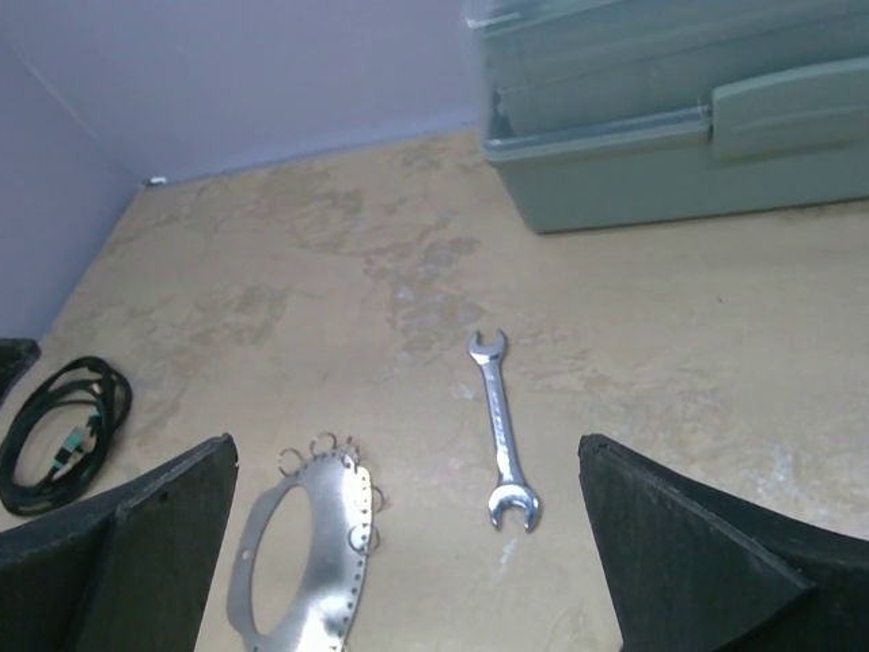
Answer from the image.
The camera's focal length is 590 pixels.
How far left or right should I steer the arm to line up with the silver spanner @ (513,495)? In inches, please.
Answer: Something like 3 in right.
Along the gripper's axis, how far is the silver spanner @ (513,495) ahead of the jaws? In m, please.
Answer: Close to 0.12 m.
